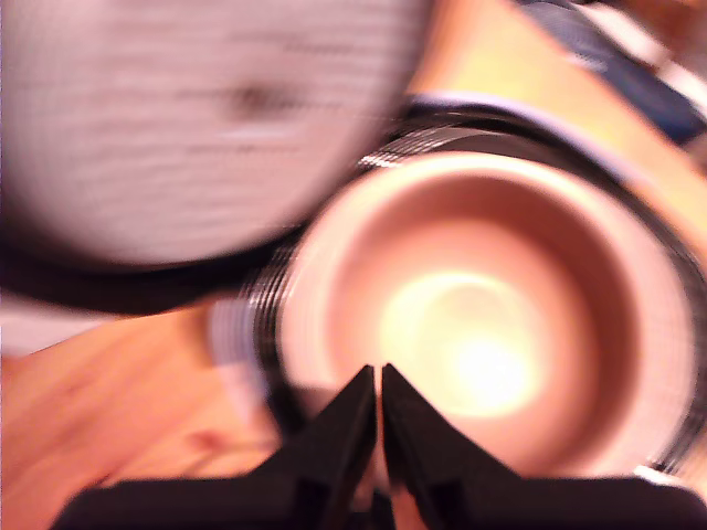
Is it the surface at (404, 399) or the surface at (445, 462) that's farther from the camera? surface at (404, 399)
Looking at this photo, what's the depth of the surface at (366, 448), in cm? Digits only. 10.7
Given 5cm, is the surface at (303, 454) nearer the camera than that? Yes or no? no
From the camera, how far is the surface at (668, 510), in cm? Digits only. 5.2
